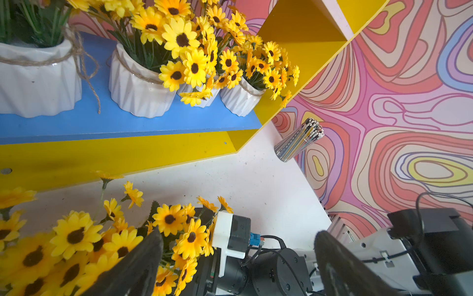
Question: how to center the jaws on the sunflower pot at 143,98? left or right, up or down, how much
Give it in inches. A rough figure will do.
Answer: left by 5in, up by 2in

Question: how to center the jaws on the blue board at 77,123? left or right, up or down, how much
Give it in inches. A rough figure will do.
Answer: left by 8in, up by 1in

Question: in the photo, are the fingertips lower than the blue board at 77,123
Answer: yes

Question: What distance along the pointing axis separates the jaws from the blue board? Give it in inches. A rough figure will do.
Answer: about 5in

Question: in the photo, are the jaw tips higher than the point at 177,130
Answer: no

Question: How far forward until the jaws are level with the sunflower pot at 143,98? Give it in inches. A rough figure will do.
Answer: about 7in

